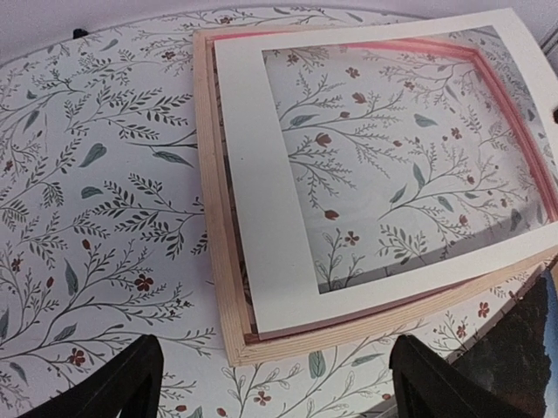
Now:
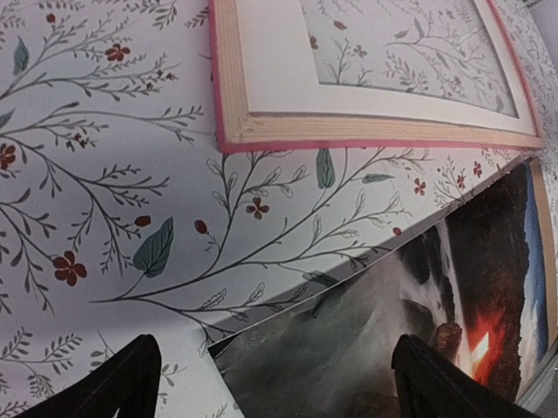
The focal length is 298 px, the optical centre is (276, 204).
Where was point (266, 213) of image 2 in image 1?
[269, 401]
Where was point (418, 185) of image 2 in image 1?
hidden
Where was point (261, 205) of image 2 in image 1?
[265, 396]
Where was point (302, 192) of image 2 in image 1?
[297, 383]
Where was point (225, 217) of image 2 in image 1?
[238, 405]
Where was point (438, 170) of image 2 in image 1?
[435, 330]
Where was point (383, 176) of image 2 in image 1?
[372, 356]
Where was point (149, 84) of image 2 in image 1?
[172, 311]
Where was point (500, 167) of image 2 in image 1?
[513, 293]
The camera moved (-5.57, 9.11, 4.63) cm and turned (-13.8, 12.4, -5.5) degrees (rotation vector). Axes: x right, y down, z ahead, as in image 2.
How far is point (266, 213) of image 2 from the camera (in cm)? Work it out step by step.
In image 1: (269, 401)
Lens distortion: too large to triangulate
Depth by eye ≈ 16.6 cm
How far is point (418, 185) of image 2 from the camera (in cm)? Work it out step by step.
In image 1: hidden, so can't triangulate
Depth by eye ≈ 20.8 cm
